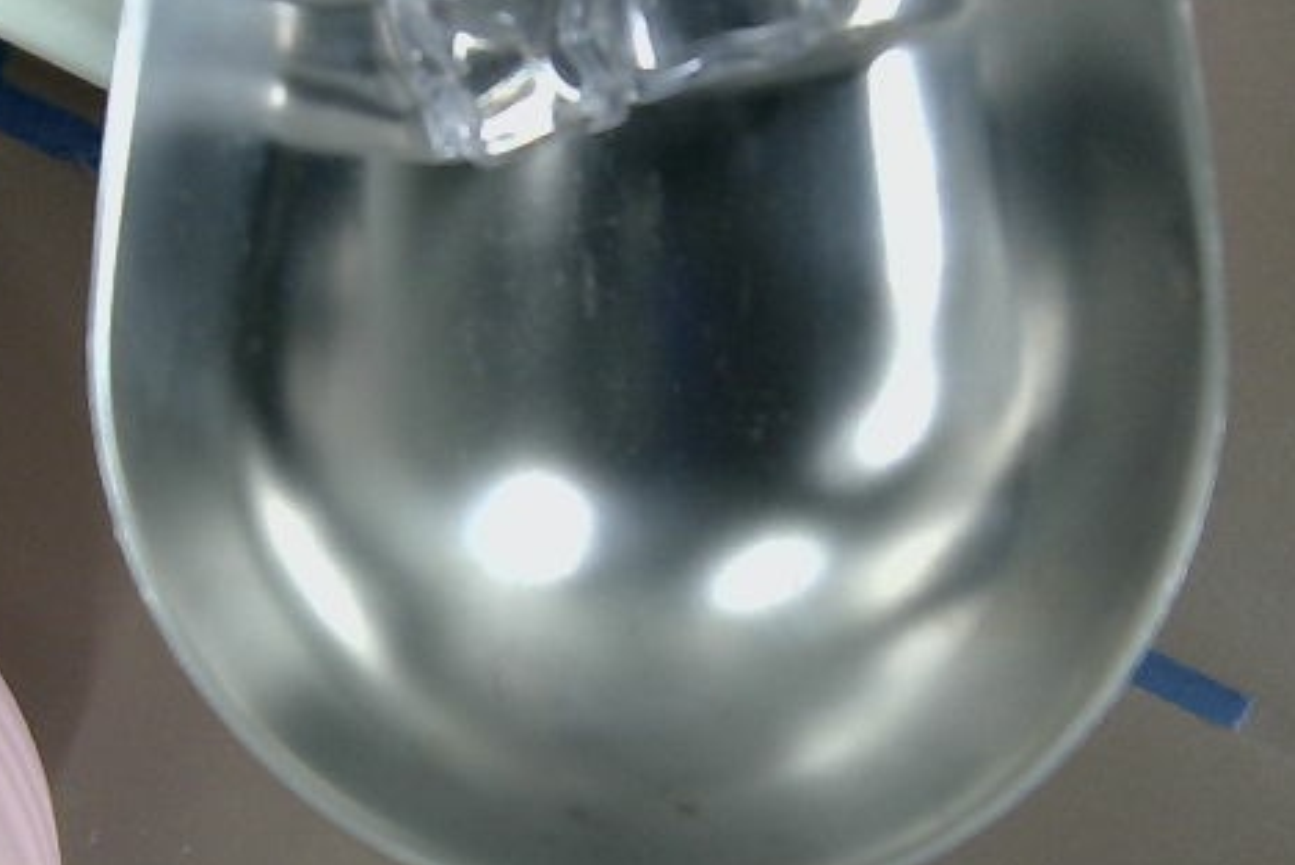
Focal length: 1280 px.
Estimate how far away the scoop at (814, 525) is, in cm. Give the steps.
Actual size ≈ 11.2 cm
Edge pixels: (117, 525), (1199, 525)
Apparent size = 1199 − 117 = 1082 px
Depth = focal length × actual size / apparent size = 1280 × 11.2 / 1082 = 13.2 cm
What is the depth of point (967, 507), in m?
0.14
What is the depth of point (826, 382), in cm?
14.3
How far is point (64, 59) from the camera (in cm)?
24.4
